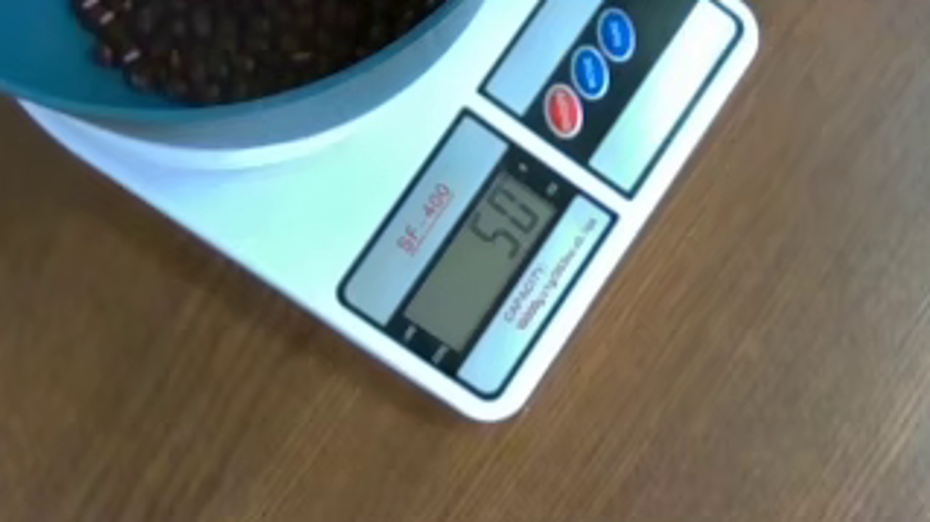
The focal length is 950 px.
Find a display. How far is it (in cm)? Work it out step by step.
Location: (505, 226)
Edges: (431, 331), (530, 191)
Apparent size = sqrt((530 - 431)**2 + (331 - 191)**2) = 171 px
Physical size ~ 5.1 cm
Depth = focal length * physical size / apparent size = 950 * 5.1 / 171 = 28.3 cm
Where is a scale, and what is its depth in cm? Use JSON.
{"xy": [441, 223], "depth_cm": 27.6}
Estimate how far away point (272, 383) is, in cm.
28.9
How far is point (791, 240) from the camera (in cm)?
30.2
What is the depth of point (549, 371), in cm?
28.8
